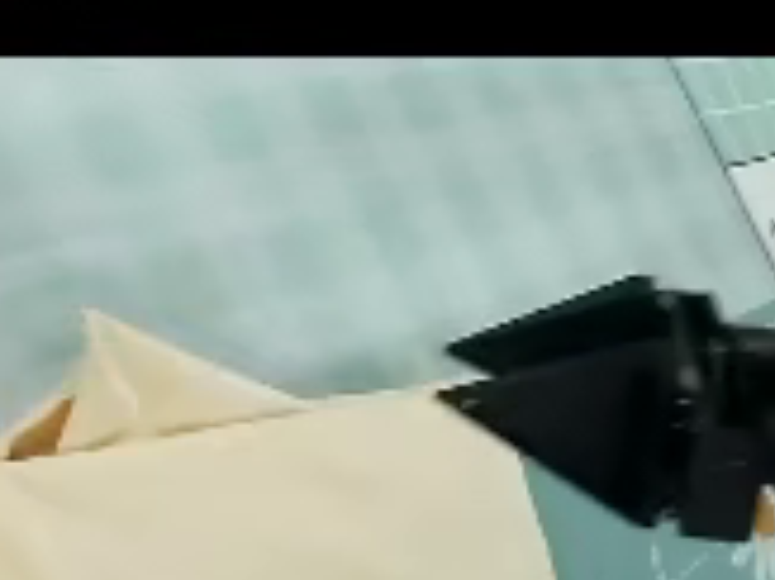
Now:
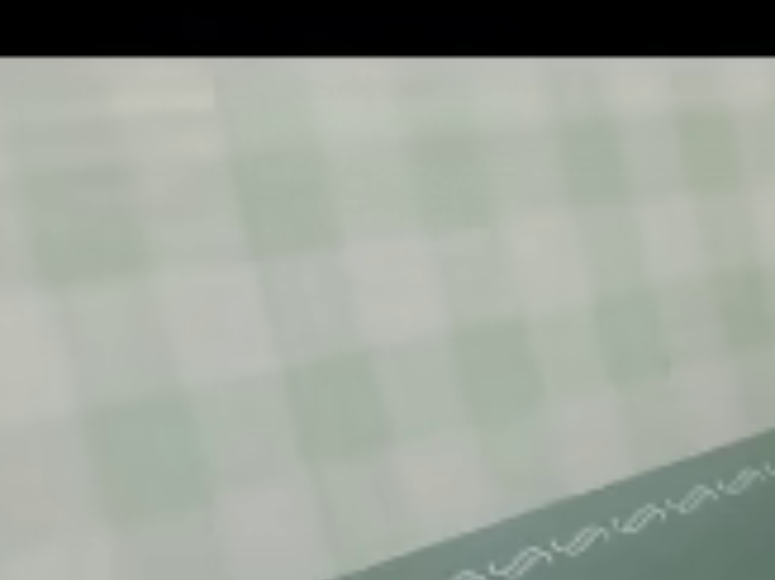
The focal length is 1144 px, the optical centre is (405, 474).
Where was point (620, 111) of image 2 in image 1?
[202, 236]
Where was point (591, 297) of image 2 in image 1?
[204, 398]
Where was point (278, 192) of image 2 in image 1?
out of view
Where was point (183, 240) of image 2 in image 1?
out of view
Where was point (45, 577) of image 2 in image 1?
out of view
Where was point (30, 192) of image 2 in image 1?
out of view
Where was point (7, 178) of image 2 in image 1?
out of view
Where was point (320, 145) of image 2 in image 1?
out of view
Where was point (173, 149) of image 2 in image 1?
out of view
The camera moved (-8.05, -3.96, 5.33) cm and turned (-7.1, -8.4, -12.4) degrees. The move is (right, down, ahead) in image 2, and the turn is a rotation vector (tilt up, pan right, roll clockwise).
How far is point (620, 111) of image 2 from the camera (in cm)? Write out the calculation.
In image 1: (202, 236)
Lens distortion: small
With the camera's turn undone = (202, 236) rotated by (7.1, 8.4, 12.4) degrees = (439, 67)
Parallax in x = 439 - 620 = -181 px
Pixels from centre = 439 - 405 = 34 px
Depth = (focal length * move right - pixels from centre * move ahead) / parallax = (1144 * (-8.05) - 34 * 5.33) / (-181) = (-9209.2 - 181.22) / (-181) = -9390.42 / (-181) = 51.9 cm
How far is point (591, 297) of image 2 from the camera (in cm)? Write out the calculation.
In image 1: (204, 398)
Lens distortion: small
With the camera's turn undone = (204, 398) rotated by (7.1, 8.4, 12.4) degrees = (407, 233)
Parallax in x = 407 - 591 = -184 px
Pixels from centre = 407 - 405 = 2 px
Depth = (focal length * move right - pixels from centre * move ahead) / parallax = (1144 * (-8.05) - 2 * 5.33) / (-184) = (-9209.2 - 10.66) / (-184) = -9219.86 / (-184) = 50.1 cm
